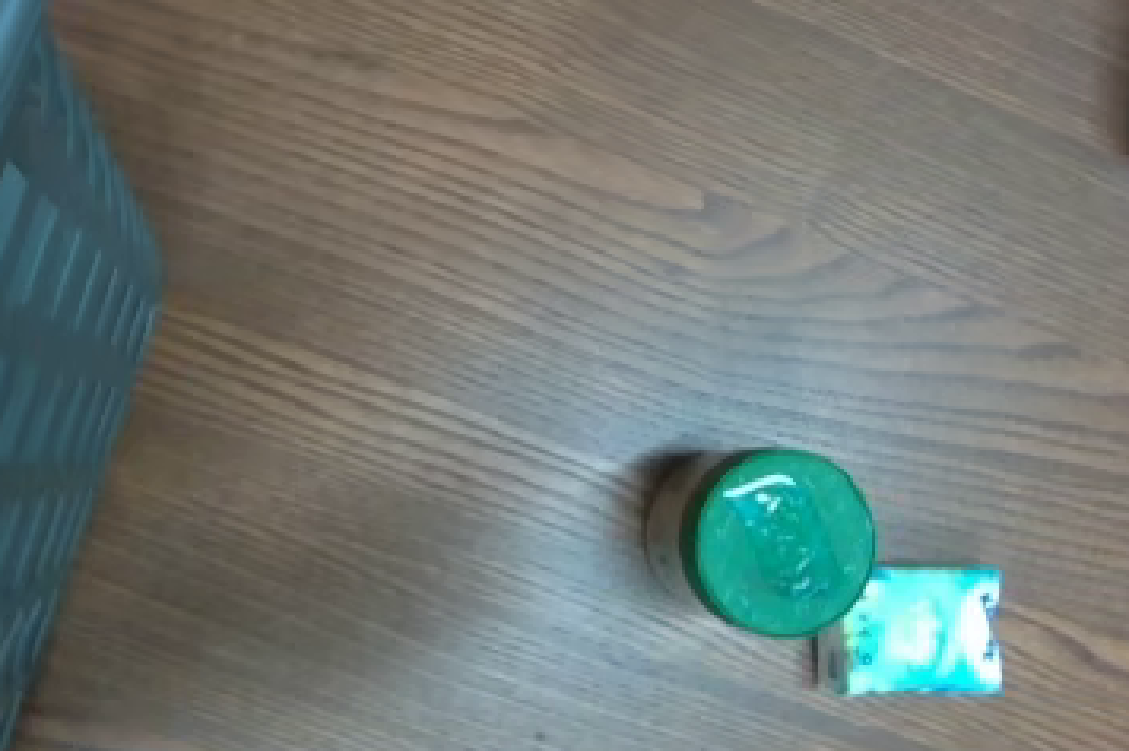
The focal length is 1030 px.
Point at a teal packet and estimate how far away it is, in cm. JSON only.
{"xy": [911, 641], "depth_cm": 41.6}
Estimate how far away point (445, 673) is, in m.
0.42
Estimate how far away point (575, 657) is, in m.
0.42
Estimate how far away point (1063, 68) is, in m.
0.47
